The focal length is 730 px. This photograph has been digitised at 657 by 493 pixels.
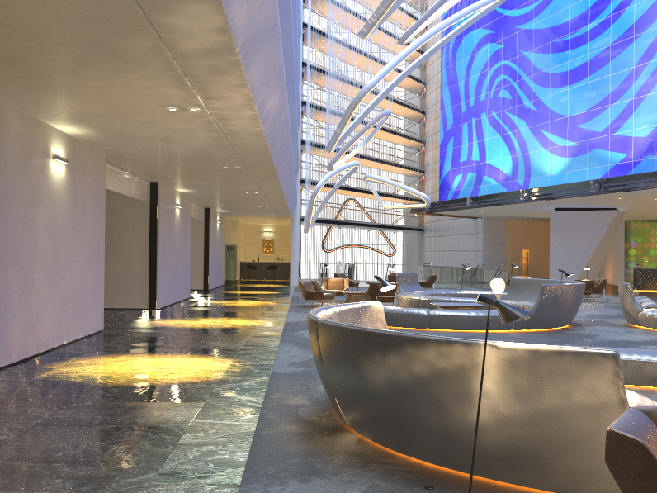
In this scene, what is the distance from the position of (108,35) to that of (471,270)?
156 feet

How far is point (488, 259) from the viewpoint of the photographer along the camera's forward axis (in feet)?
166

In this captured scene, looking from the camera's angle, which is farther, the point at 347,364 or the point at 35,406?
the point at 35,406

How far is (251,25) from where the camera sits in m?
7.02

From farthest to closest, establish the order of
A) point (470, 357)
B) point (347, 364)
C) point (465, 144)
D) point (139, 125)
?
point (465, 144), point (139, 125), point (347, 364), point (470, 357)

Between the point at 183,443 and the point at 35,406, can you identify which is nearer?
the point at 183,443

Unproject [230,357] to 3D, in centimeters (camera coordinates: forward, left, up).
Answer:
(1069, 144, -164)

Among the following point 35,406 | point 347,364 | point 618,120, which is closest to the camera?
point 347,364

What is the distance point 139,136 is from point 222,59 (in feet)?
17.4

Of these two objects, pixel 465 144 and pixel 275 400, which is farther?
pixel 465 144

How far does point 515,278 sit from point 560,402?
15305 millimetres

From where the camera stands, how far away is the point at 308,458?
5.43 m

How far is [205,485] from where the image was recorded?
4.80 m

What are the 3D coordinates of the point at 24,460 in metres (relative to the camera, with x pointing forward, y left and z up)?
(5.29, 2.22, -1.56)

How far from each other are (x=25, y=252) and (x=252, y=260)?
3713 cm

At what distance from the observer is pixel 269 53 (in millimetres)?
8692

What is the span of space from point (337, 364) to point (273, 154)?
9296mm

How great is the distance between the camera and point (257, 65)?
8306 mm

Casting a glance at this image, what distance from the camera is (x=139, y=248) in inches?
771

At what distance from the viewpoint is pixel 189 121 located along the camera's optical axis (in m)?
10.7

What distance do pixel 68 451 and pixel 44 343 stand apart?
5854 mm

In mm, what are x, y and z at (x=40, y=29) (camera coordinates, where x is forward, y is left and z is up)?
(6339, 2510, 1888)

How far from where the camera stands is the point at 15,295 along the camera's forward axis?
385 inches
